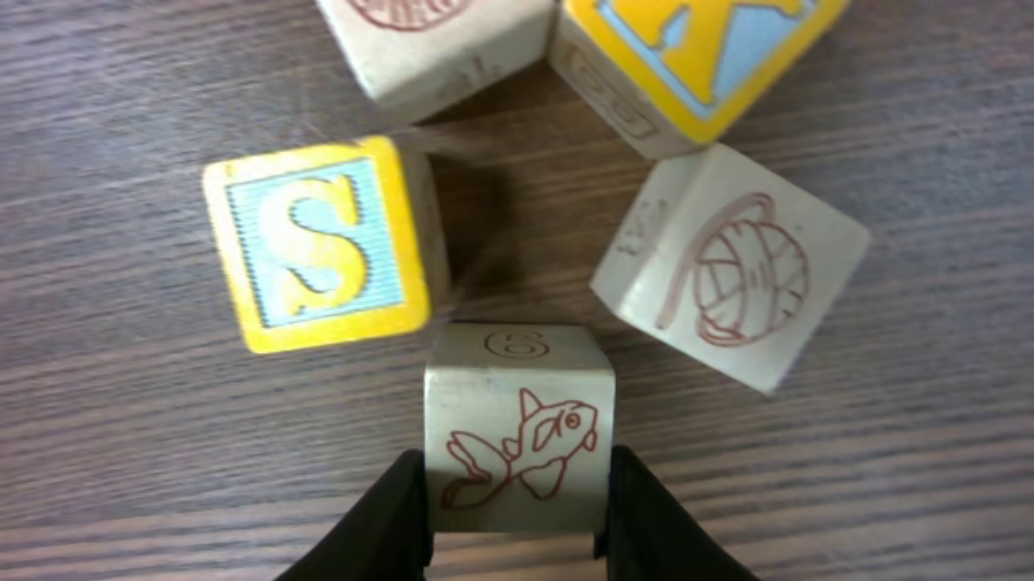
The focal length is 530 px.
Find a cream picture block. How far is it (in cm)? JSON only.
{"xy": [519, 380], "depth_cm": 8.4}
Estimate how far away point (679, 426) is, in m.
0.116
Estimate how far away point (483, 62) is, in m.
0.084
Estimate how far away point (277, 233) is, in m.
0.078
